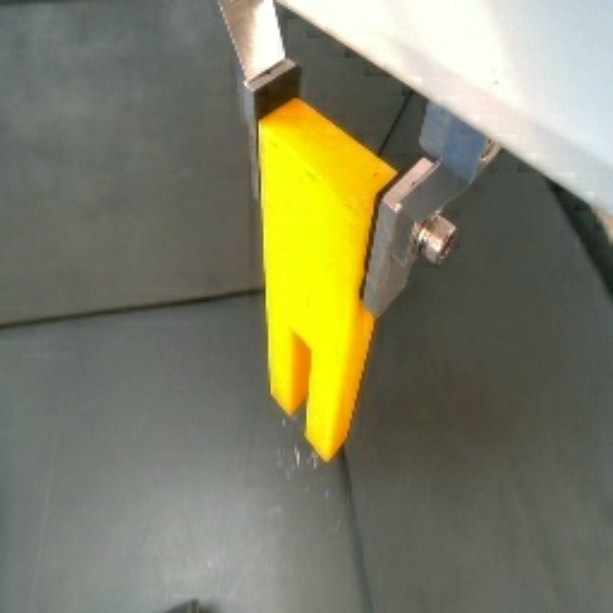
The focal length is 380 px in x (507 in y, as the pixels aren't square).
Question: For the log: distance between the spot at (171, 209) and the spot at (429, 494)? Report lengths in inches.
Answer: 11.4

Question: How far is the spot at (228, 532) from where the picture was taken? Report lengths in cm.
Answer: 29.9

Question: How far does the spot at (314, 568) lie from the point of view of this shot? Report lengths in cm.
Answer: 28.9

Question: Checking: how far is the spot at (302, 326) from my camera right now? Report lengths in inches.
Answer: 7.0

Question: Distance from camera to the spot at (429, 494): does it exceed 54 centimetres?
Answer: Nope.

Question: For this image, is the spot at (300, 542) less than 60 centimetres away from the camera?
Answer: Yep.

